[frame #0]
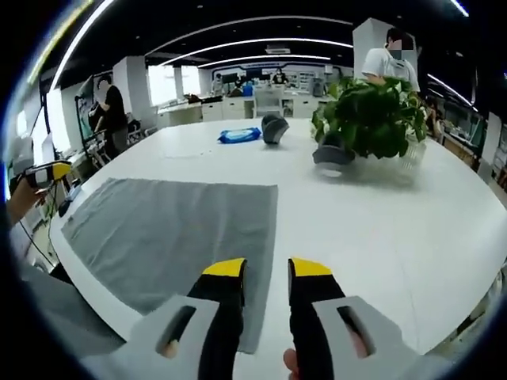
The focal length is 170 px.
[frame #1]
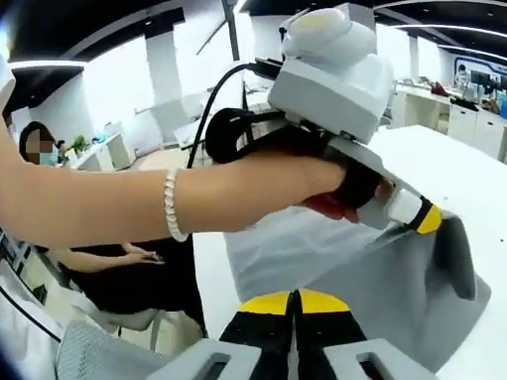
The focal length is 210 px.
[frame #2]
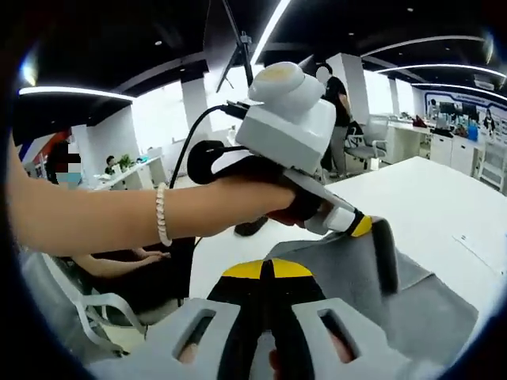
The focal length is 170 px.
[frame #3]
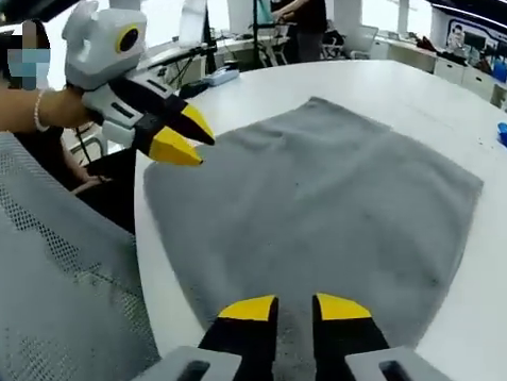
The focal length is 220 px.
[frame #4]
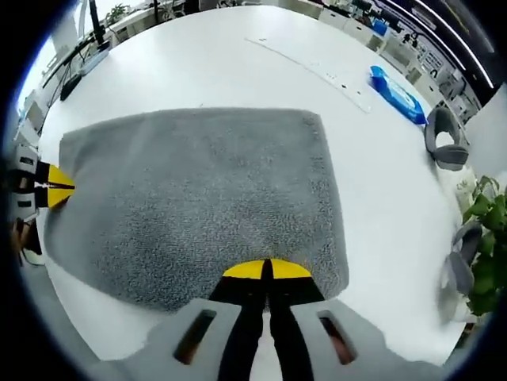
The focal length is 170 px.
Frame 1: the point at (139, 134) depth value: 422 cm.
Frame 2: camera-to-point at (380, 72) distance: 359 cm.
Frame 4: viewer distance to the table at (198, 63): 20 cm.
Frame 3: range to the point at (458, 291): 12 cm.
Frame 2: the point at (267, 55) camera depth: 357 cm.
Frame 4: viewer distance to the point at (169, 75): 18 cm.
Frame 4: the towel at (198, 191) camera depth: 13 cm.
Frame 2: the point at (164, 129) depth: 402 cm.
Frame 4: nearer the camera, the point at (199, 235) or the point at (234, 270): The point at (234, 270).
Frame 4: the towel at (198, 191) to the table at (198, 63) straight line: 21 cm.
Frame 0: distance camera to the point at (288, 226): 29 cm.
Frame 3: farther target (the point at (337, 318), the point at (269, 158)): The point at (269, 158).
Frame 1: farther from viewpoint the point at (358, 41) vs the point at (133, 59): The point at (133, 59).
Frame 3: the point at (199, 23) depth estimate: 64 cm.
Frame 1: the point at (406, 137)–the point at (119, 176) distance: 99 cm.
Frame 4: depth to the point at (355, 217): 15 cm.
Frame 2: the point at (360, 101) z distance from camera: 353 cm.
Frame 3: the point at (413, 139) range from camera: 29 cm.
